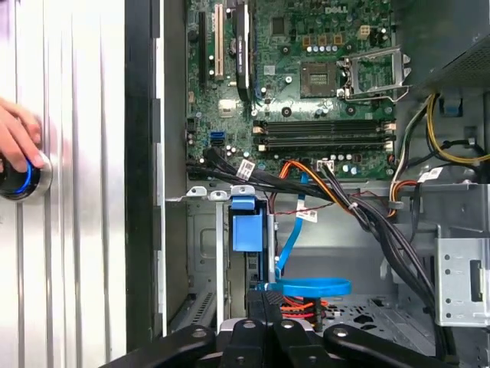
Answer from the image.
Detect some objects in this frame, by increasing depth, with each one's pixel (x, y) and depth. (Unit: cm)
- silver metal bracket: [463, 264], 20.6 cm
- blue plastic latch: [238, 202], 21.7 cm
- blue plastic latch: [247, 230], 22.2 cm
- silver metal bracket: [197, 192], 22.3 cm
- yellow cable: [430, 107], 33.0 cm
- silver metal bracket: [351, 65], 35.0 cm
- green computer motherboard: [265, 78], 36.3 cm

